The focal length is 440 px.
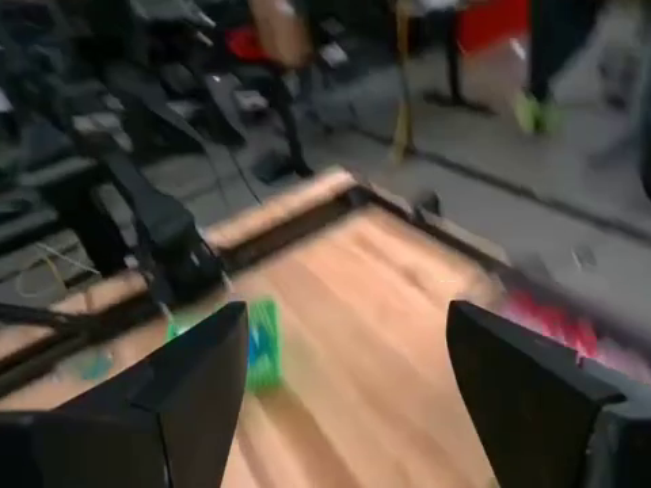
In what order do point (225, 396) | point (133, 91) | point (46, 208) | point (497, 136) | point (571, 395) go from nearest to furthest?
point (571, 395), point (225, 396), point (133, 91), point (46, 208), point (497, 136)

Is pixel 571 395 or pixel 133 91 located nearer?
pixel 571 395

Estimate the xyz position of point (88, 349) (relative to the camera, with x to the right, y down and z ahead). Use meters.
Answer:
(-0.365, 0.162, 0.663)

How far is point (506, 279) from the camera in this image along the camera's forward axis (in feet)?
1.80

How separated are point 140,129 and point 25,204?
2.865 ft

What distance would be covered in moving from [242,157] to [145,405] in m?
3.47

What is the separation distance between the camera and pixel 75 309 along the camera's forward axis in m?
0.76

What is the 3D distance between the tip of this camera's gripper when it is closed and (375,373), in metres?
0.45

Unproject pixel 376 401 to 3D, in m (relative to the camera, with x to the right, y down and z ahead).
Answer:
(0.057, 0.179, 0.500)

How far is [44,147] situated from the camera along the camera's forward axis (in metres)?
1.05

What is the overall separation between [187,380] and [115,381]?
0.01m

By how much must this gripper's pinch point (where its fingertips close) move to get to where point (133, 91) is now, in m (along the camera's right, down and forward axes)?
(-0.159, -0.139, 0.231)

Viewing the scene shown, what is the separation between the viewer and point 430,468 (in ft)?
1.41

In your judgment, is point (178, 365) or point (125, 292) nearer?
point (178, 365)

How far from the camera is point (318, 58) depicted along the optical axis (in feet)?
7.77

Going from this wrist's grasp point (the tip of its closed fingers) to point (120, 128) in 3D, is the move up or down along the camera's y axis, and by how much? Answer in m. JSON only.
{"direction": "up", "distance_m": 0.112}

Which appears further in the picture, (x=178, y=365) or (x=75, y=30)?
(x=75, y=30)

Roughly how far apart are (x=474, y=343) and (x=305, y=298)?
58.2 centimetres

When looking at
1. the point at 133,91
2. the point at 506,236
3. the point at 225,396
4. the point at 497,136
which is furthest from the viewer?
the point at 497,136

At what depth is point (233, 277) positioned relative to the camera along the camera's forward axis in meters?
0.75

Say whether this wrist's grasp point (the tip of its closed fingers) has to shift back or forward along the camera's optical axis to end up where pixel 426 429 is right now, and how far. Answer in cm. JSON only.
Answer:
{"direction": "forward", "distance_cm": 35.2}

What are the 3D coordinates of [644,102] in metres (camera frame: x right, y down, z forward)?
(1.817, -0.808, 2.535)

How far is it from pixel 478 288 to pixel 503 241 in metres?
1.60

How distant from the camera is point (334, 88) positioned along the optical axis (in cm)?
382.0

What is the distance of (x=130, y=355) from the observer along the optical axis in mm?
640

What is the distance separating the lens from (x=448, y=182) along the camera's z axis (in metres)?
2.53

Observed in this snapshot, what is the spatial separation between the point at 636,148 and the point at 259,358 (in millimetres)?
2645
